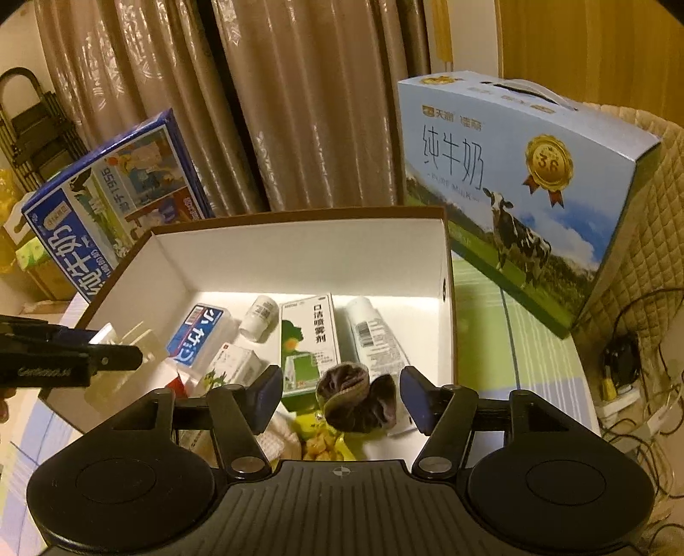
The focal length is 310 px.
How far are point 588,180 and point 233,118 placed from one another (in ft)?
4.582

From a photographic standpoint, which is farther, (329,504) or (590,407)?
(590,407)

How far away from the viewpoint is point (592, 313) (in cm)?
45.3

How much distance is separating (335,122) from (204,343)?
3.864ft

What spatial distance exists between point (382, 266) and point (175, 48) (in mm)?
1348

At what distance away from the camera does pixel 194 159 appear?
1279 millimetres

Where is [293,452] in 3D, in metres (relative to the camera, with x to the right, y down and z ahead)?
(-0.037, 0.121, 0.224)

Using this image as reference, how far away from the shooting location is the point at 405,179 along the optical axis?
40.4cm

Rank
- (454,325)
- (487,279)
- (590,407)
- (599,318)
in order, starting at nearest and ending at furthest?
1. (454,325)
2. (590,407)
3. (487,279)
4. (599,318)

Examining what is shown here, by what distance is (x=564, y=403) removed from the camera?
23.1cm

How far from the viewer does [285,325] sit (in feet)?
1.015

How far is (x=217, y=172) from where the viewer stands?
131.8cm

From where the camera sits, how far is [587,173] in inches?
6.72

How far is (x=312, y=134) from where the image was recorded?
121.1 centimetres

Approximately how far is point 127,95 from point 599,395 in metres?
2.025

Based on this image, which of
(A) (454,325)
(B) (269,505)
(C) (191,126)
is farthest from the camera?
(C) (191,126)

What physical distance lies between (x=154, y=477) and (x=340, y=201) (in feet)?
4.896

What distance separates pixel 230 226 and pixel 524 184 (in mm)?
290

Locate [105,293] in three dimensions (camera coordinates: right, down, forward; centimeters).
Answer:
(-25.8, -0.3, 28.0)

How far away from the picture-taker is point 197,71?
0.950 meters

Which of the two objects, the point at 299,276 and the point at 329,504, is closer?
the point at 329,504

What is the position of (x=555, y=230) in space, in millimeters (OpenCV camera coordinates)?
(184, -56, 226)

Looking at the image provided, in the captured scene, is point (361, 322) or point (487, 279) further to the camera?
point (487, 279)
